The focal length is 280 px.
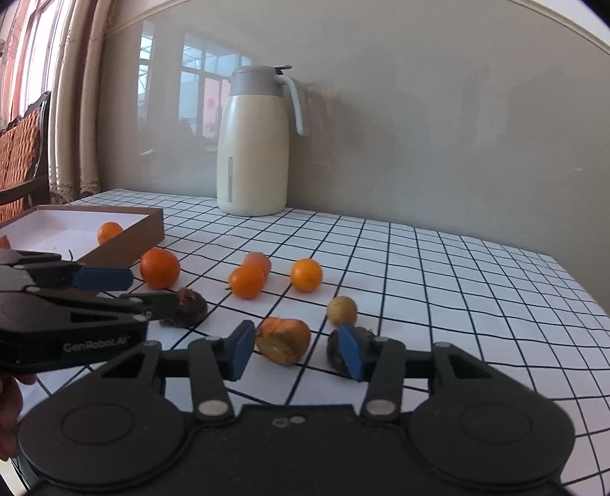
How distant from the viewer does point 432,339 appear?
21.9 centimetres

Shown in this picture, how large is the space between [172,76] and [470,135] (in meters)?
0.696

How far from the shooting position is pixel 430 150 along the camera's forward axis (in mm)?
465

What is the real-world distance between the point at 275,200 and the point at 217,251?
185 mm

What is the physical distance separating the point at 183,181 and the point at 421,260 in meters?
0.574

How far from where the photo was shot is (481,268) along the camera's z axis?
0.358m

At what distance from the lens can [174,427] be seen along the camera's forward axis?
4.7cm

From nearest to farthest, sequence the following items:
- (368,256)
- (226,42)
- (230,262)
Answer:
(230,262), (368,256), (226,42)

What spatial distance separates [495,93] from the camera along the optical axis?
0.375m

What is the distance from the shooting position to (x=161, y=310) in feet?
0.583

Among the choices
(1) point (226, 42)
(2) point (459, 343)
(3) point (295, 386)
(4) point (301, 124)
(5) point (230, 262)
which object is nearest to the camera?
(3) point (295, 386)

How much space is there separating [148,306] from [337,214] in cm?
46.0

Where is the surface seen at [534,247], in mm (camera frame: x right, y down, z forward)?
(498, -28, 450)

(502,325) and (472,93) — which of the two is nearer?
(502,325)

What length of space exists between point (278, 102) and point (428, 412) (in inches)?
19.73

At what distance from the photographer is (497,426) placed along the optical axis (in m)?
0.043

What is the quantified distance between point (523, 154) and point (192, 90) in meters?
0.741

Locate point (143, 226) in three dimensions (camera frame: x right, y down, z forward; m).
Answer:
(-0.200, -0.043, 0.324)

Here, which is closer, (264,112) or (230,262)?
(230,262)

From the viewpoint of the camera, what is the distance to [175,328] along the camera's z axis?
0.705 feet

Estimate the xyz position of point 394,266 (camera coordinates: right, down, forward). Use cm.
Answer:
(12.2, 0.8, 35.0)

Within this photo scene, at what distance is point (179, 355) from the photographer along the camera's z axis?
0.276ft

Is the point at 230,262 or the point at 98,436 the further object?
the point at 230,262
